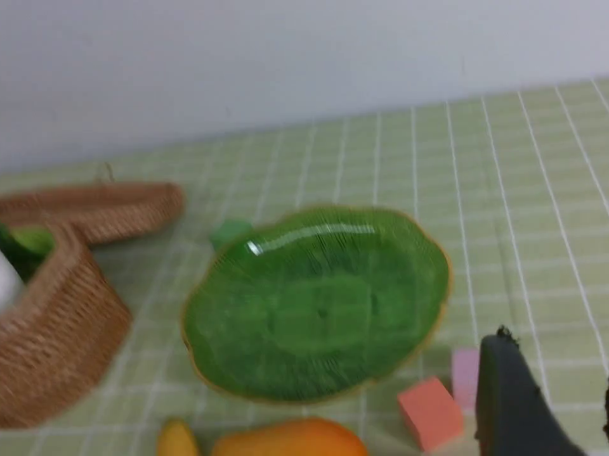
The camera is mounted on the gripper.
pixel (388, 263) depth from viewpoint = 58.5 centimeters
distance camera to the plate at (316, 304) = 57.5 centimeters
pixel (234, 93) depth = 87.9 centimeters
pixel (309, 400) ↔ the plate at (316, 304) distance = 12.9 centimeters
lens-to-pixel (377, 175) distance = 72.6 centimeters
